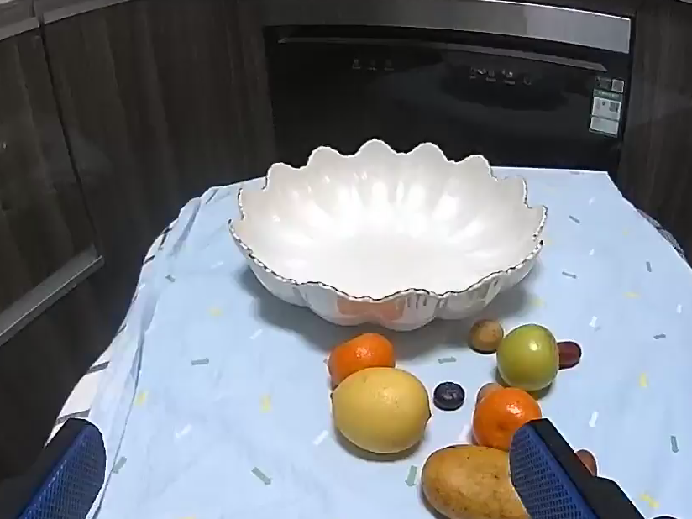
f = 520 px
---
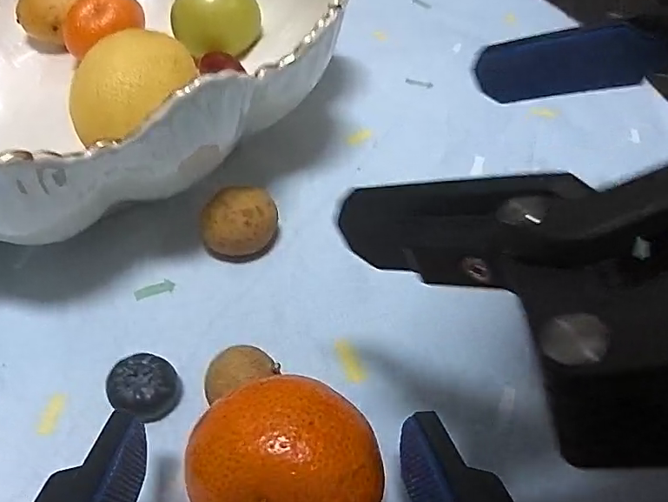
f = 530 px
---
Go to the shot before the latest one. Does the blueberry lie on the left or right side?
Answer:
right
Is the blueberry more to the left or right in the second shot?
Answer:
left
